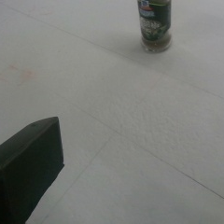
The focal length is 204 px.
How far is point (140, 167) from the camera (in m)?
0.18
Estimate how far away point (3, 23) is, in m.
0.34
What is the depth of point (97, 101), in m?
0.23
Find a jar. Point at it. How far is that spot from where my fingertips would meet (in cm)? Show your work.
Where the fingertips would meet: at (158, 123), depth ≈ 11.2 cm
Jar: at (154, 23), depth ≈ 22.8 cm
Ahead = object depth − fingertip depth = 22.8 − 11.2 = 11.6 cm
Right of the fingertips ≈ 0.5 cm
Down from the fingertips ≈ -10.5 cm
Distance = √(ahead² + right² + down²) = √(11.6² + 0.5² + (-10.5)²) = 15.7 cm
